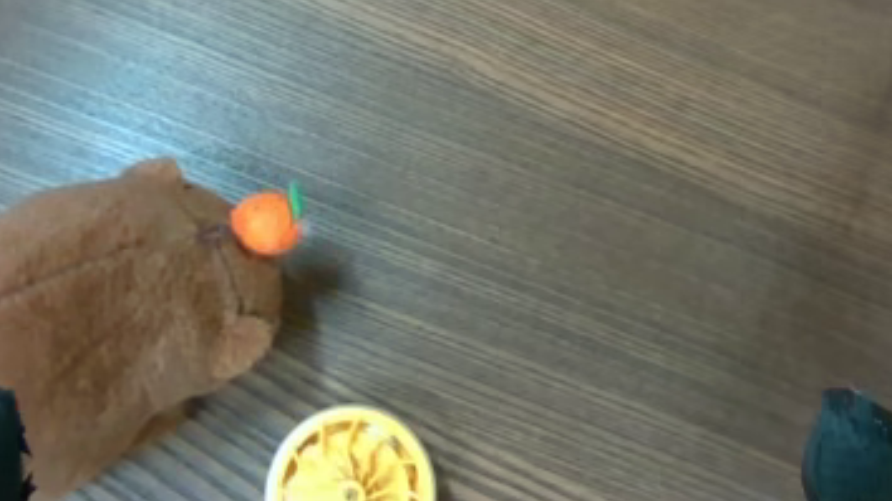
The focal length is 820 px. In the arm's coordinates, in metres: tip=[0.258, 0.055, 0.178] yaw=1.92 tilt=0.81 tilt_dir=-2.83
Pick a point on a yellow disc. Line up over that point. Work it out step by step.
Yellow disc: pixel (348, 477)
Spot straight below the gripper: (397, 436)
Error right in the picture ≈ -0.014 m
Error up in the picture ≈ -0.012 m
Picture right, in the arm's axes = (cos(yaw), sin(yaw)) = (cos(1.92), sin(1.92)) = (-0.342, 0.940)
Picture up, in the arm's axes = (-sin(yaw), cos(yaw)) = (-0.940, -0.342)
Move = error right × picture right + error up × picture up = -0.014 × (-0.342, 0.940) + (-0.012) × (-0.940, -0.342) = (0.016, -0.009) m
New position = tip + move = (0.258, 0.055) + (0.016, -0.009) = (0.274, 0.046) m
Distance to move = √(0.016² + (-0.009)²) = 0.018 m
Lined up already (within 0.02 m)? 0.018 < 0.02, so yes
